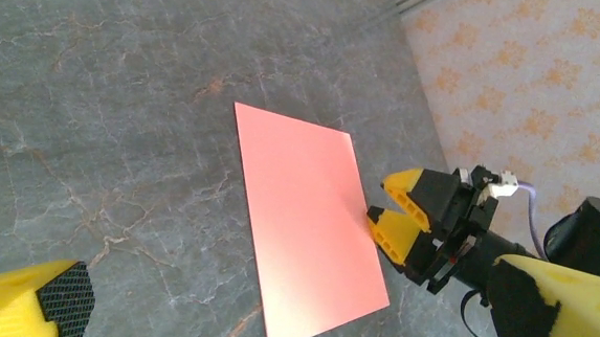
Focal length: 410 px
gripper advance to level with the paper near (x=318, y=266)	0.200 metres
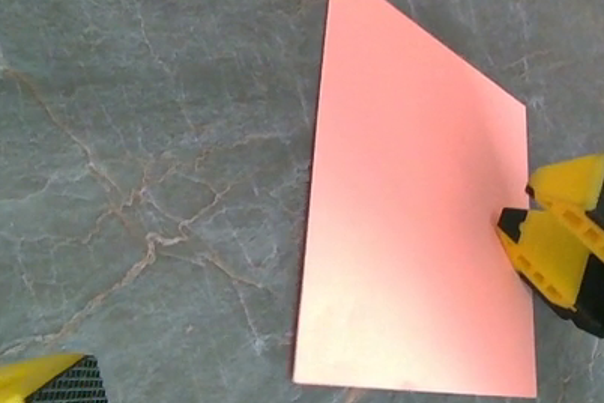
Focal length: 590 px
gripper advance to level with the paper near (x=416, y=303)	0.154 metres
